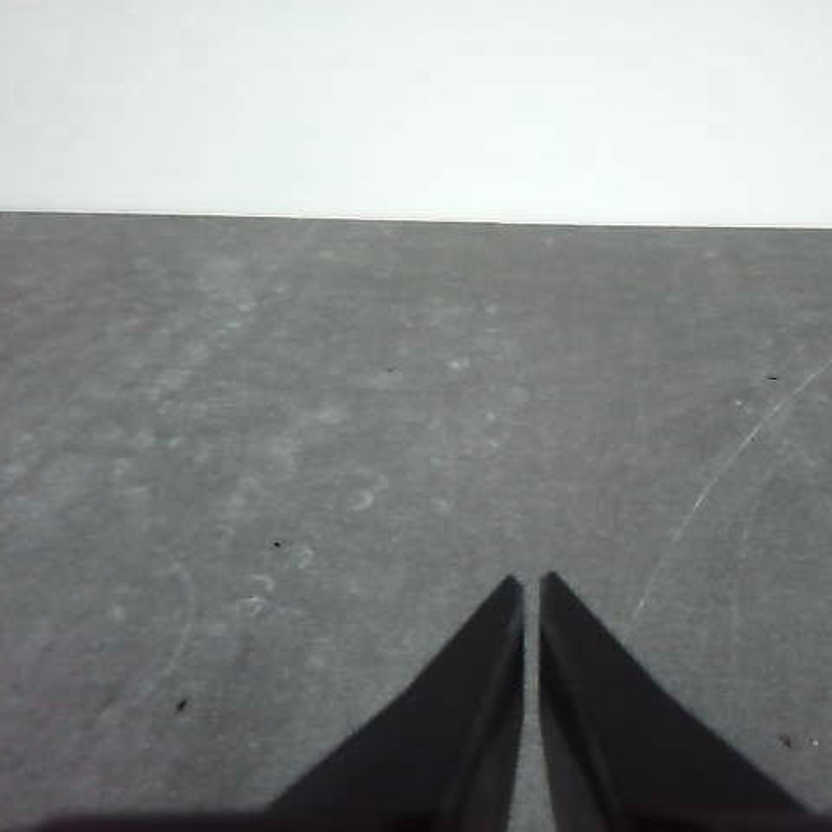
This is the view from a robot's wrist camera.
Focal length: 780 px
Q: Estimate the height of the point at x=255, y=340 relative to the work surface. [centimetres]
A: It's 0.0 centimeters up.
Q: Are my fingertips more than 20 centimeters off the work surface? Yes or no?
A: No.
